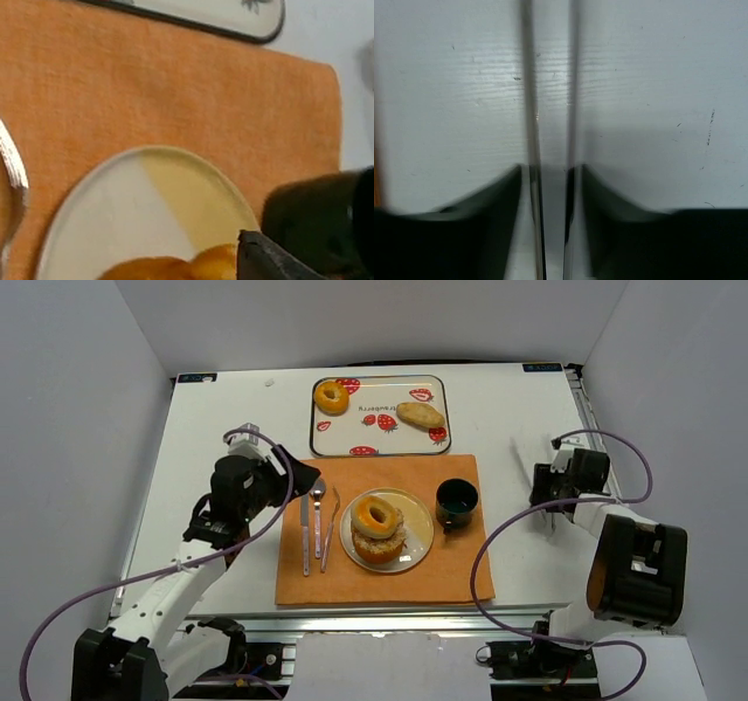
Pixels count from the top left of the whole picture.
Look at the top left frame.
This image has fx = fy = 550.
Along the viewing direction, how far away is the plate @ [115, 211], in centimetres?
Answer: About 34.5 centimetres
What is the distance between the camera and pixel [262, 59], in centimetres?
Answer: About 46.7 centimetres
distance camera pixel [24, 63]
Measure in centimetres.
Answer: About 32.0 centimetres
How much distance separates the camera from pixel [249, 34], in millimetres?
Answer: About 493 millimetres
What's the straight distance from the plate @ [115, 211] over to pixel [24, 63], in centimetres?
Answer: About 10.7 centimetres
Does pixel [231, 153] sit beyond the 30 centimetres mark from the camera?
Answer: Yes
